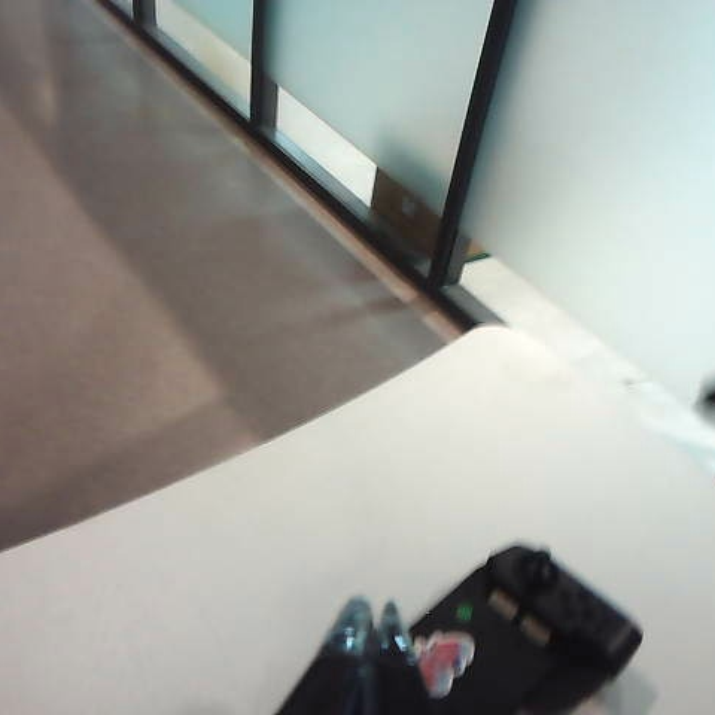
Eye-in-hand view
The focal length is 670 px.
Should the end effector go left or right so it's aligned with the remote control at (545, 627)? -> Right.
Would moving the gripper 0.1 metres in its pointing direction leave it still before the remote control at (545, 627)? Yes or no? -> Yes.
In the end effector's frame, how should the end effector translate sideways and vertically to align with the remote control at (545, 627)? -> 0.074 metres to the right / 0.274 metres down.
